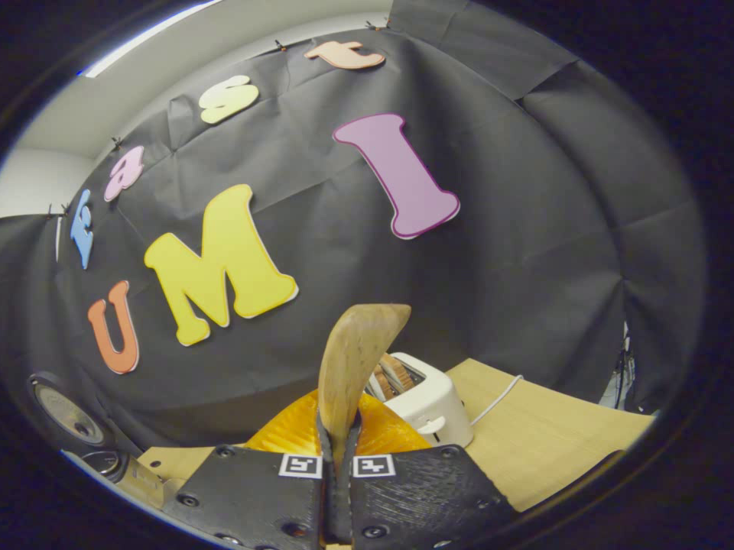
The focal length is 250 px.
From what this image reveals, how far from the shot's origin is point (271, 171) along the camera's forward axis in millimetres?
474

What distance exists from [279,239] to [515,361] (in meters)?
0.616

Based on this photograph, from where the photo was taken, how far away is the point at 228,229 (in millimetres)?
462

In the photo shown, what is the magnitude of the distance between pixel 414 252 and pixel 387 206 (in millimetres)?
109

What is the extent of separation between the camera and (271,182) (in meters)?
0.472

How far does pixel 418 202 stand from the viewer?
0.459 meters

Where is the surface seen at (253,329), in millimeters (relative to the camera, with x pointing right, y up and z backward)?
(-225, -121, -454)

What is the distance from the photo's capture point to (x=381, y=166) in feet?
1.497

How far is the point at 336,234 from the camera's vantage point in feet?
1.518

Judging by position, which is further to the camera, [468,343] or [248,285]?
[468,343]

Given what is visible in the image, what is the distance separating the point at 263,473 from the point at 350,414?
0.162ft

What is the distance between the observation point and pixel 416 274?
1.560 feet

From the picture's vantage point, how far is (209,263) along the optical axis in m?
0.458

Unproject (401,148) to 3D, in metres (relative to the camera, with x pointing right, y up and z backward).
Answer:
(0.079, 0.295, -0.456)

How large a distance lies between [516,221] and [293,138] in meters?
0.532

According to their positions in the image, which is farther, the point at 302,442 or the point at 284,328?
the point at 284,328

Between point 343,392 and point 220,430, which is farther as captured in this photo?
point 220,430

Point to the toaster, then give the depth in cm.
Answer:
(427, 397), 26.1 cm

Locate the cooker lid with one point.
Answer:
[71,416]
